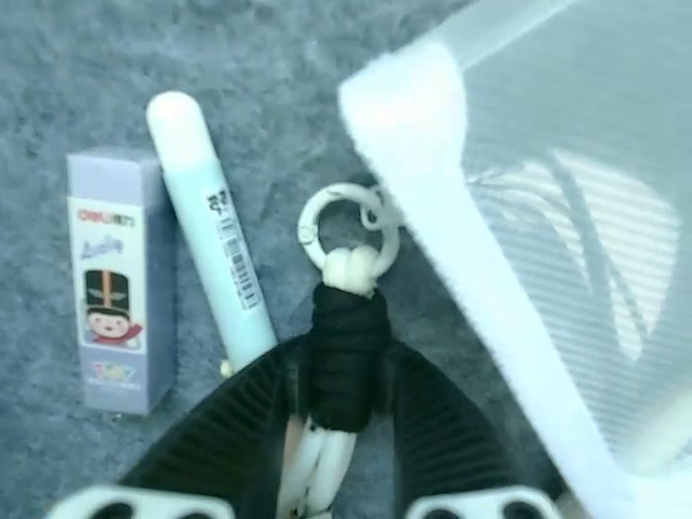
From the viewpoint of this photo, the spot at pixel (305,449) is 0.115 meters away.
The distance between the lens and the pale green pen seen at (211,249) is 0.103 meters.
The boxed eraser seen at (114,281) has a depth from the camera of 0.103 meters.
